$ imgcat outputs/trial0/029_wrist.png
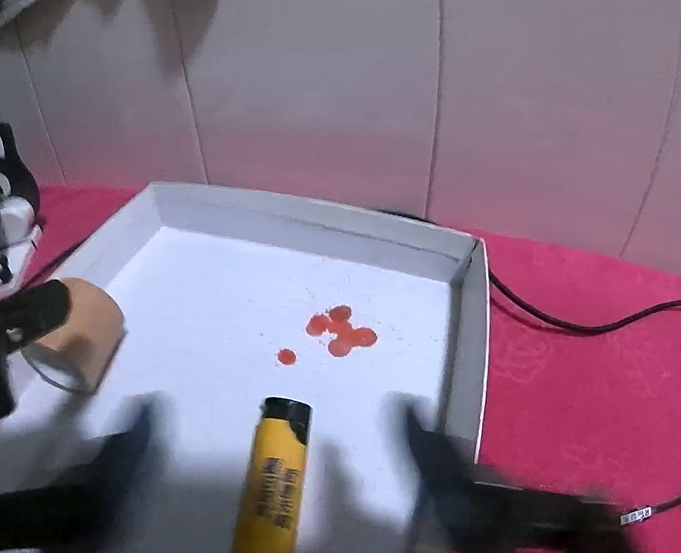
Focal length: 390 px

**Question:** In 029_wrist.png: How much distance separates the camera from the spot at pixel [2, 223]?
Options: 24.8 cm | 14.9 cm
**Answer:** 24.8 cm

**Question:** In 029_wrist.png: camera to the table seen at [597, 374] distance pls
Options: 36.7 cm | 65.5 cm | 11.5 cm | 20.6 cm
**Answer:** 20.6 cm

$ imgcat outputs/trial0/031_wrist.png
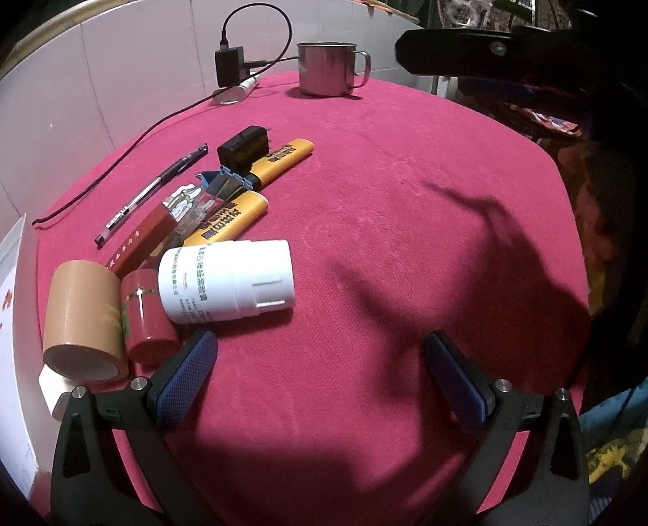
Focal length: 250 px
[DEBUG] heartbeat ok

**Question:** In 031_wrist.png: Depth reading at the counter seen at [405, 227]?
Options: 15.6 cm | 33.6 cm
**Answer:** 15.6 cm

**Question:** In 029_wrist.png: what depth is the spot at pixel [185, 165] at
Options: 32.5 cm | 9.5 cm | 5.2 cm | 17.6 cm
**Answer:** 32.5 cm

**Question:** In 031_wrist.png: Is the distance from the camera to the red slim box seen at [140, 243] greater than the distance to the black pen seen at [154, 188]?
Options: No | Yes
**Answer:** No

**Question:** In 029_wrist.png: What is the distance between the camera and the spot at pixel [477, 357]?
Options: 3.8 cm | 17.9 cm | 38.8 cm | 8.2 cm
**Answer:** 17.9 cm

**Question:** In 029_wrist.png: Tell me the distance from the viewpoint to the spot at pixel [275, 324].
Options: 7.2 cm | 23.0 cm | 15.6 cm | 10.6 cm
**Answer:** 23.0 cm

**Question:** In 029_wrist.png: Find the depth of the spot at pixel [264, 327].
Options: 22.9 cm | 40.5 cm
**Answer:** 22.9 cm

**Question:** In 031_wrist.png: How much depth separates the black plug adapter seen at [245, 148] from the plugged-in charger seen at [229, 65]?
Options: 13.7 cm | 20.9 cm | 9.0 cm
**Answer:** 9.0 cm

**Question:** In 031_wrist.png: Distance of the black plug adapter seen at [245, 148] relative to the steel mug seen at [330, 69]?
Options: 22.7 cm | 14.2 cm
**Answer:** 22.7 cm

